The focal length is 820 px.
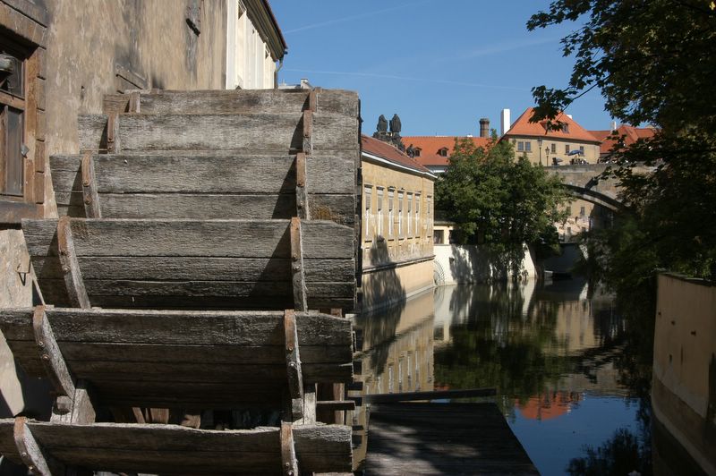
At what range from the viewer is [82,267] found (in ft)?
16.0

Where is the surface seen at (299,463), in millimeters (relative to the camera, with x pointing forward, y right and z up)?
(4520, -323, -1239)

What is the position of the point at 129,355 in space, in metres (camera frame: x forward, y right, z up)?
(4.73, -1.32, -0.68)

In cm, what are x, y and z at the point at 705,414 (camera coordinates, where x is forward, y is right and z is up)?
(920, 389, -198)

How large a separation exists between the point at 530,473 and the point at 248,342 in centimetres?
291

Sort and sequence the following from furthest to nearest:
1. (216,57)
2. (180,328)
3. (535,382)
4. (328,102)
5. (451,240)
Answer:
(451,240), (535,382), (216,57), (328,102), (180,328)

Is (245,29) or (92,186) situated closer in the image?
(92,186)

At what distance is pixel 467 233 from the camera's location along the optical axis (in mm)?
41844

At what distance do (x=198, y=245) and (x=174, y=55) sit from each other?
4150 millimetres

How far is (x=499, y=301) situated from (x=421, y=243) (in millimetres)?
4182

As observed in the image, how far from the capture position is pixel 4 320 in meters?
4.38

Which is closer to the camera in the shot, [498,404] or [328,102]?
[328,102]

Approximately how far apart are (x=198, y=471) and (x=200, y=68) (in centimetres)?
587

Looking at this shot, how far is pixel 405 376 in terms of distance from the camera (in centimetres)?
1795

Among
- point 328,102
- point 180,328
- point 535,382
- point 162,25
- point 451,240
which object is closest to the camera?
point 180,328

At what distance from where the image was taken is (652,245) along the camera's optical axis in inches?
316

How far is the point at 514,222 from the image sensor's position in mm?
42781

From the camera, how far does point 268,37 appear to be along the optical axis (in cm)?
1741

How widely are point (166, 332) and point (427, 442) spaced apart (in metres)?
3.54

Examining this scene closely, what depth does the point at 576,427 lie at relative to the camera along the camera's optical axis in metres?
13.5

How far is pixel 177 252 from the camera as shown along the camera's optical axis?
4.78 m

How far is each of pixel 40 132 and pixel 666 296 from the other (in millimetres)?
9502

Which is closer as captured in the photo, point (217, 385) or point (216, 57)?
point (217, 385)
